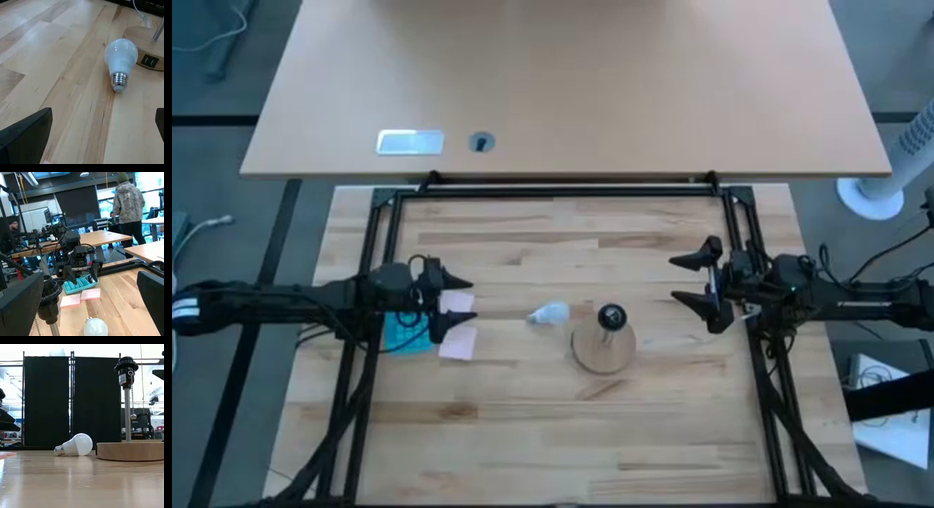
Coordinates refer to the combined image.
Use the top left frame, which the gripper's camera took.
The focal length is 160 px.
width of the small white pear-shaped lightbulb at x=121, y=59 in scene = 44 millimeters.
